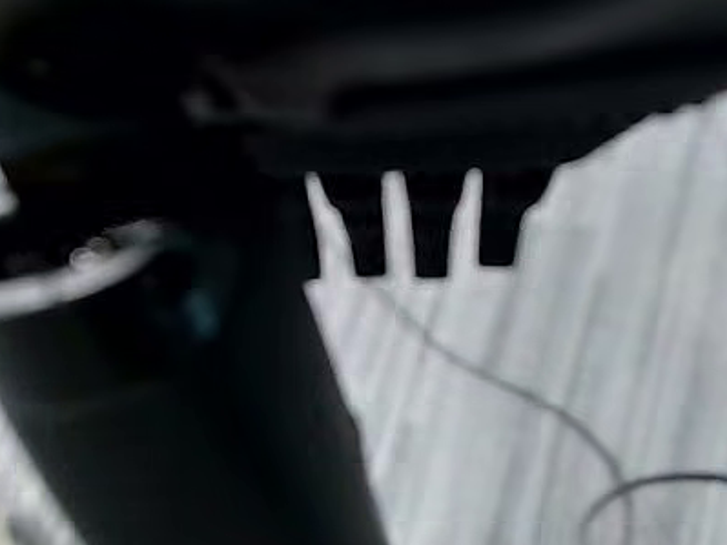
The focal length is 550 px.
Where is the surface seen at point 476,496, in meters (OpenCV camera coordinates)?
(0.173, 0.343, 0.823)

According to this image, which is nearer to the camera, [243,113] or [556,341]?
[243,113]

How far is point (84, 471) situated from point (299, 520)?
0.030 metres

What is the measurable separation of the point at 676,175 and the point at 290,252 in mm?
851

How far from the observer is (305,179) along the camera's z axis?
3.26 inches

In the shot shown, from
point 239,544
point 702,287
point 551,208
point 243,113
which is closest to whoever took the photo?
point 243,113

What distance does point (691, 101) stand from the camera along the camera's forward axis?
58 millimetres

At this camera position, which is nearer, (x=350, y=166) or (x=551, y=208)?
(x=350, y=166)

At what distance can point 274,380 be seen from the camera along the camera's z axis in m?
0.078

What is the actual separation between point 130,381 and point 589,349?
80.2cm

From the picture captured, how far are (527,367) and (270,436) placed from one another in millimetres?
815

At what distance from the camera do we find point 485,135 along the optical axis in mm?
66

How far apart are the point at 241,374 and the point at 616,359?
2.553 ft

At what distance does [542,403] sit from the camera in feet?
2.625

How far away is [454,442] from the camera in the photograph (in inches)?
34.82

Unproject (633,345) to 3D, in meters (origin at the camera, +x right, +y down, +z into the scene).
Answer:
(0.380, 0.103, 0.740)

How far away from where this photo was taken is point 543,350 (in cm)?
82.6

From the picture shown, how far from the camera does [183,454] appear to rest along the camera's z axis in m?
0.074

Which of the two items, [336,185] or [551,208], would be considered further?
[551,208]

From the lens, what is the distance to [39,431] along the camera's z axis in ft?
0.235

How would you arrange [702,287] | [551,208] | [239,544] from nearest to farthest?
[239,544] < [702,287] < [551,208]

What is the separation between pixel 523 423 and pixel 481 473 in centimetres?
10.2

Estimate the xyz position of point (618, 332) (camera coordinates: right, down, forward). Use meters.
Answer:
(0.367, 0.087, 0.757)
